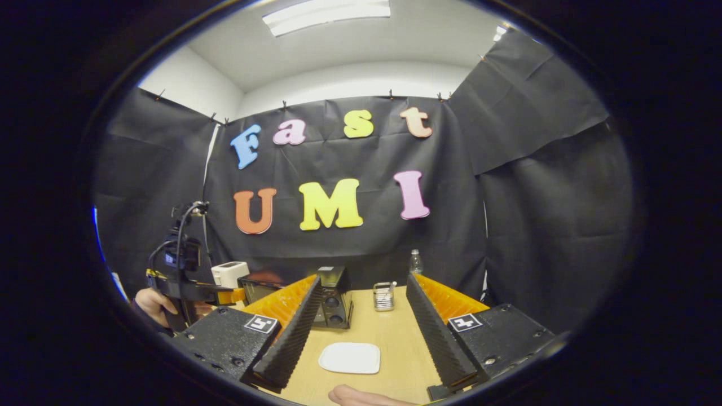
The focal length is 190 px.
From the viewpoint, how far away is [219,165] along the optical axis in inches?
40.86

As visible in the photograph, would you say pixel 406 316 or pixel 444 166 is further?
pixel 444 166

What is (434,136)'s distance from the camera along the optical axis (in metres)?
1.077

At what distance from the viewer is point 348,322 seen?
1.504ft

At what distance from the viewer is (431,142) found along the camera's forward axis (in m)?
1.065

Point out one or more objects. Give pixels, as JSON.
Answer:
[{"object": "bare white plate", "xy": [350, 357]}]

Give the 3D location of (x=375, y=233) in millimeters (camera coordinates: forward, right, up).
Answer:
(963, 75, -161)

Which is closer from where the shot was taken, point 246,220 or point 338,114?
point 246,220

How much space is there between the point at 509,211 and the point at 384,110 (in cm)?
113.7

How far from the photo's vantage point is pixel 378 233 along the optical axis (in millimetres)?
961

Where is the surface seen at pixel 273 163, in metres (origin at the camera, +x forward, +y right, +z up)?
(1.065, -0.584, 0.320)

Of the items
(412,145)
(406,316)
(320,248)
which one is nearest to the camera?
(406,316)

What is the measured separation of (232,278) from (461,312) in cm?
91.7

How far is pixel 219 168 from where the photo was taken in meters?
1.035

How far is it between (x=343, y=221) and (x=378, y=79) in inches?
78.73

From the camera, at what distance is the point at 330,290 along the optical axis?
43.7 cm

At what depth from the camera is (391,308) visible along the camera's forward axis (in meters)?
0.564

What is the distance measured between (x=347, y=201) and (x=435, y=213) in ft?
1.671
